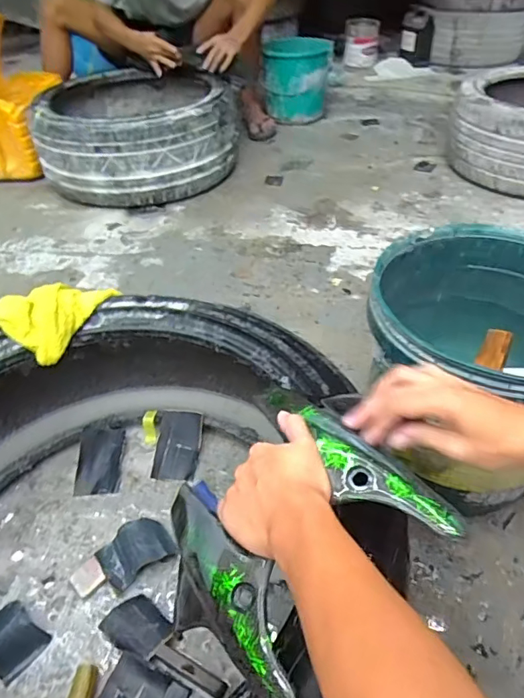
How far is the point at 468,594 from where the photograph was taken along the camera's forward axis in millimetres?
653

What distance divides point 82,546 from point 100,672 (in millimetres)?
176

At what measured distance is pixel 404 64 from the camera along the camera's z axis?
2497 mm

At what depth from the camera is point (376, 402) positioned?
0.433m

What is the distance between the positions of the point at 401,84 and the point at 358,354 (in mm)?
1935

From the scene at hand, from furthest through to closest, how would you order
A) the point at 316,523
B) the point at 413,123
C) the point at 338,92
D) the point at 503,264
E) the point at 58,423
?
the point at 338,92
the point at 413,123
the point at 58,423
the point at 503,264
the point at 316,523

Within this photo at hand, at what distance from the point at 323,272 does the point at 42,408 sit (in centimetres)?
71.7

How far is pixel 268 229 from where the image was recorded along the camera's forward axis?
1.398 meters

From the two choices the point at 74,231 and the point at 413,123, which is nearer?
the point at 74,231

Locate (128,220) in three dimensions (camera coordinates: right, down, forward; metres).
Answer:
(-0.395, -0.381, 1.458)

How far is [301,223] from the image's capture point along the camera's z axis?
1415 millimetres

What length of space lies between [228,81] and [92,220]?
0.738 meters

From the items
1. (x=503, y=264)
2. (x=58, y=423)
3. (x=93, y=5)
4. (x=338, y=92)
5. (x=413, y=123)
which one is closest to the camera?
(x=503, y=264)

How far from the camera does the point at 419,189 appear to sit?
60.94 inches

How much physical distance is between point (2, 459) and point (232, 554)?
21.72 inches

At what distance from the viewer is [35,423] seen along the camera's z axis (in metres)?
0.839

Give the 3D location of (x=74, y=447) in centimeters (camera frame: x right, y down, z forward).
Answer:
(-31.9, 16.8, 83.8)

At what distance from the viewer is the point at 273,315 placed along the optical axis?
1.096 meters

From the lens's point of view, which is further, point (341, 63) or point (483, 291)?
point (341, 63)

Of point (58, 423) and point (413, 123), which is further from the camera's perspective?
point (413, 123)

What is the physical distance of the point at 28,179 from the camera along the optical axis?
169.5 centimetres

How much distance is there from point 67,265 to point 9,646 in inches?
36.65

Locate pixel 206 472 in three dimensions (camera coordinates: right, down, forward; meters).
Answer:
(-0.092, 0.203, 0.809)
